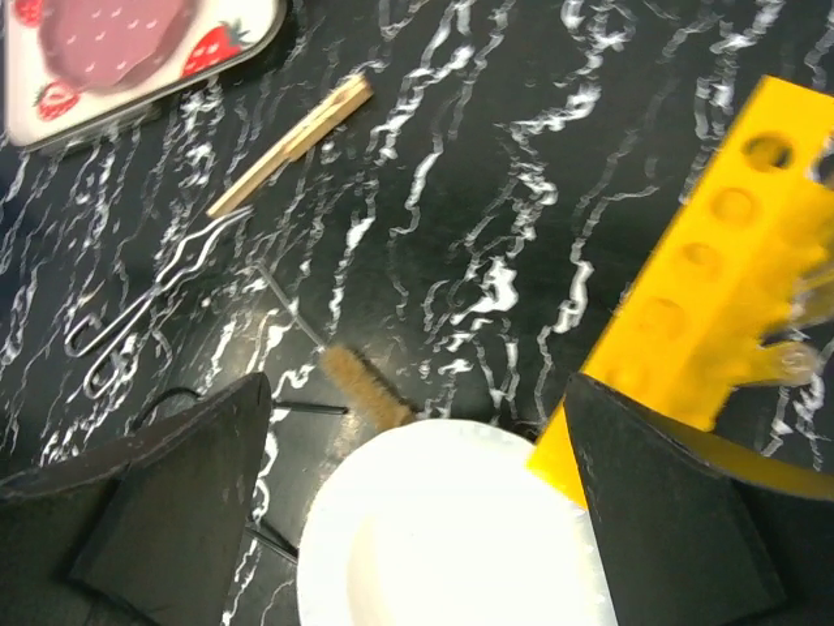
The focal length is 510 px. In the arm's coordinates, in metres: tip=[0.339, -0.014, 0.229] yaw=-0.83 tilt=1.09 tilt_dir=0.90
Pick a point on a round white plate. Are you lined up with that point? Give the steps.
Round white plate: at (433, 528)
Where the gripper would land if lowered straight down: (512, 404)
Offset right in the picture ≈ -0.055 m
Offset up in the picture ≈ -0.082 m
Picture right, in the arm's axes = (cos(yaw), sin(yaw)) = (cos(-0.83), sin(-0.83)) = (0.675, -0.738)
Picture up, in the arm's axes = (-sin(yaw), cos(yaw)) = (0.738, 0.675)
Move = offset right × picture right + offset up × picture up = -0.055 × (0.675, -0.738) + (-0.082) × (0.738, 0.675) = (-0.098, -0.015) m
New position = tip + move = (0.339, -0.014) + (-0.098, -0.015) = (0.241, -0.029) m
Distance to move = √((-0.098)² + (-0.015)²) = 0.099 m
Lined up (within 0.02 m)? 0.099 ≥ 0.02, so no
